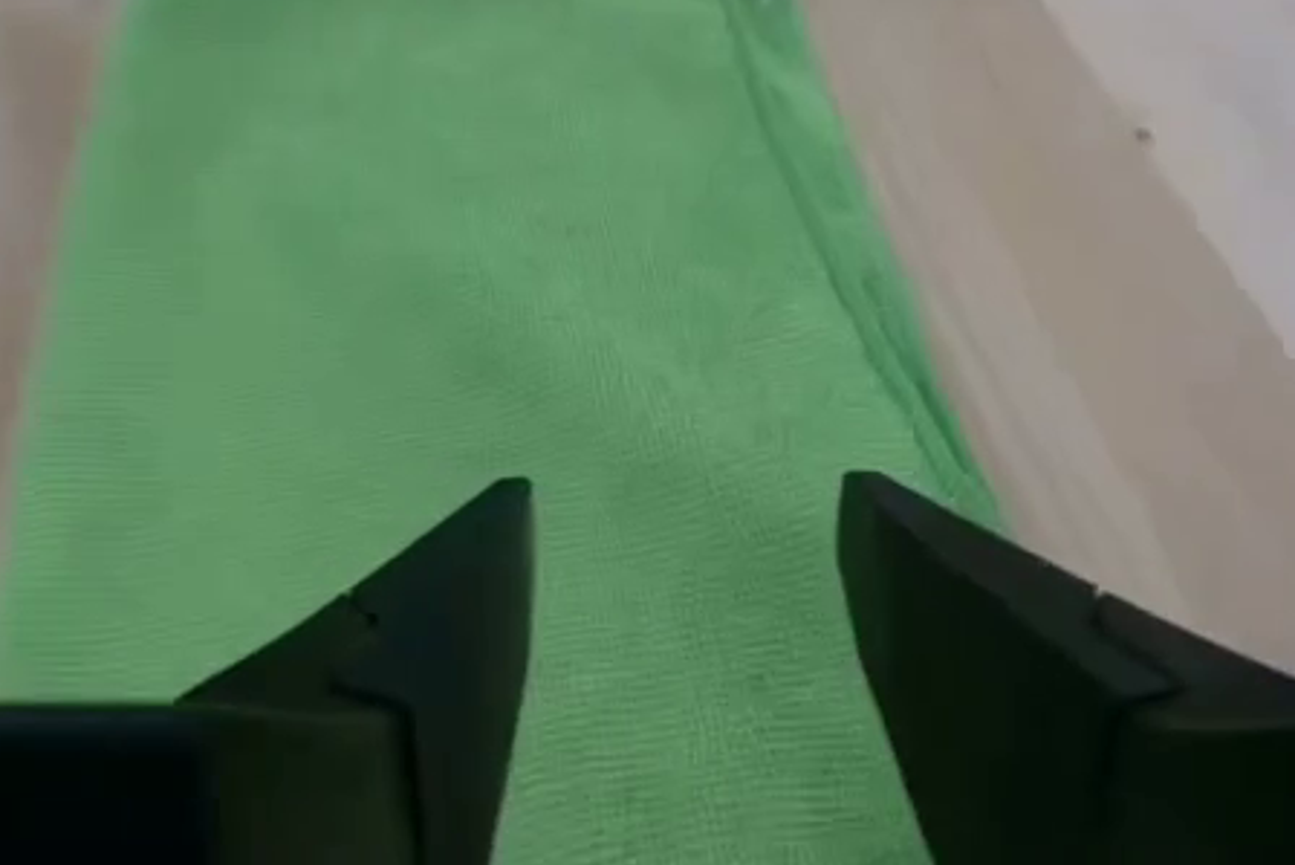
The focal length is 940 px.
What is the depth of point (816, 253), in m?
0.223
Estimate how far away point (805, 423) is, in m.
0.197
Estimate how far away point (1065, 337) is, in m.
0.206
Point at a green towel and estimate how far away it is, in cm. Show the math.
Position in the image: (478, 250)
Opposite edges: (61, 257), (957, 435)
Size in the image = sqrt((957 - 61)^2 + (435 - 257)^2) = 914 px
Physical size ≈ 21.7 cm
Depth = focal length * physical size / size in the image = 940 * 21.7 / 914 = 22.3 cm
